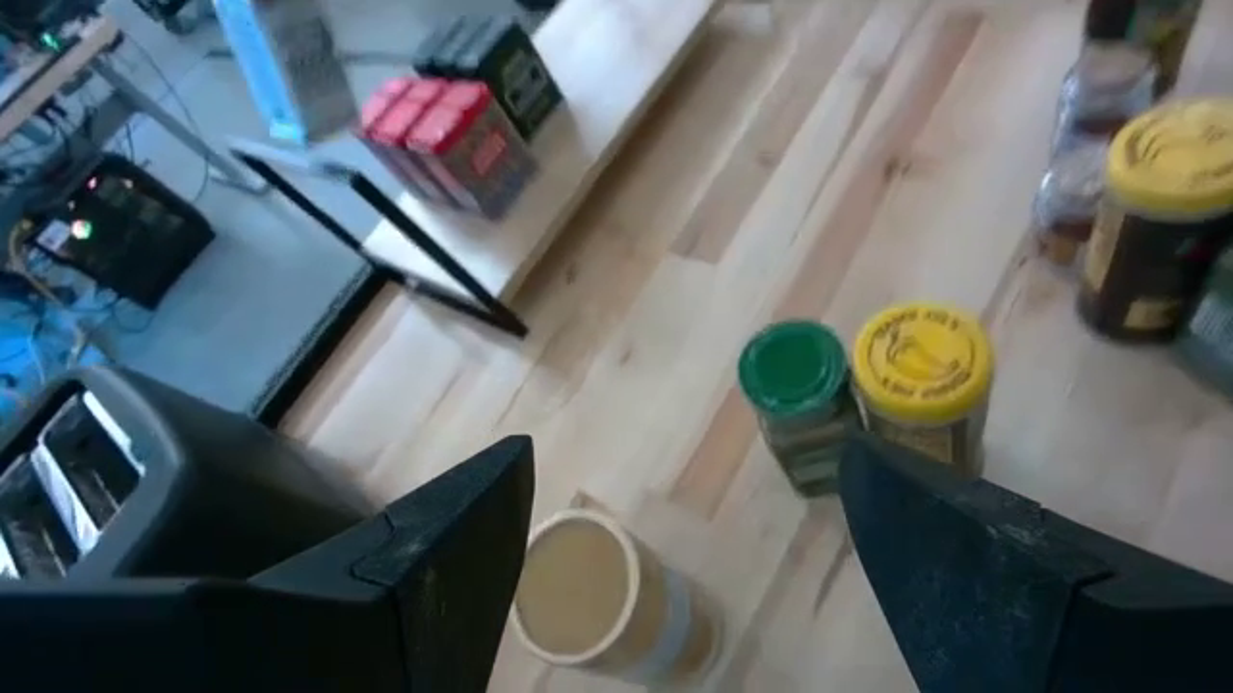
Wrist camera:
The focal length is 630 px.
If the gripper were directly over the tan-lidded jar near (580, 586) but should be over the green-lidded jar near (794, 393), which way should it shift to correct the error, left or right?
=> Right
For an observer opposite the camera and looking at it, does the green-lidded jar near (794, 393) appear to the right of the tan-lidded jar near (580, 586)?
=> No
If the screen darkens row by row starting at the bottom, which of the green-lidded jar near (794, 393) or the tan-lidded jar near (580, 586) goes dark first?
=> The tan-lidded jar
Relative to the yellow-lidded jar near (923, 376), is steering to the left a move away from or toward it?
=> Away from
